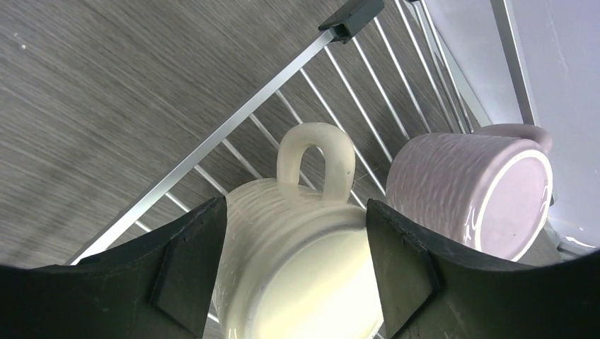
[request] To grab the mauve cup, do I steer left or right?
[reply] Right.
[request] How distant is the cream mug at 296,284 from the gripper fingertips?
[reply] About 0.035 m.
[request] gripper pushed 0.021 m where it points... still short of the mauve cup? (Y/N)
[reply] Y.
